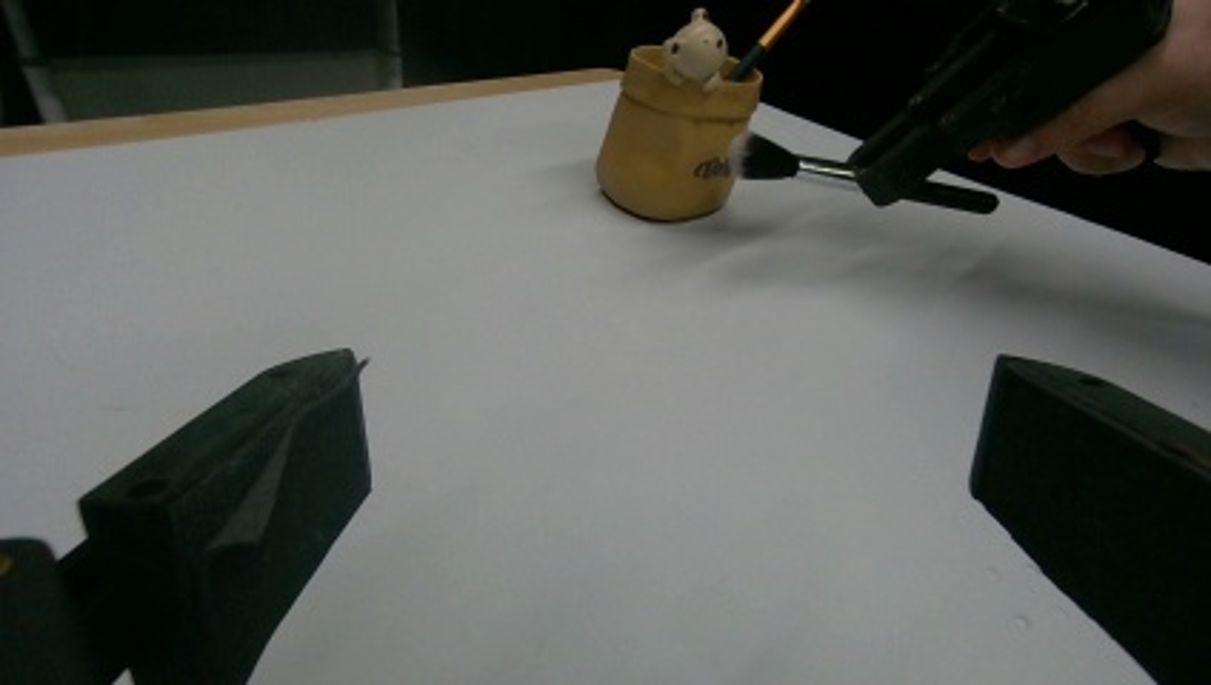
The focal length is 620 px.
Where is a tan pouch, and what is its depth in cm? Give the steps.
Pixel: (666, 178)
Edges: (650, 219), (693, 80)
Size in the image = sqrt((693 - 650)**2 + (219 - 80)**2) = 145 px
Real size ~ 7.4 cm
Distance = focal length * real size / size in the image = 620 * 7.4 / 145 = 31.6 cm
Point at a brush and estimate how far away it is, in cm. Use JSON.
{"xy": [764, 161], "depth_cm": 31.0}
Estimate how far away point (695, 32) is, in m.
0.290
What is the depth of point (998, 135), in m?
0.281
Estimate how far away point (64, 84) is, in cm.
127.7
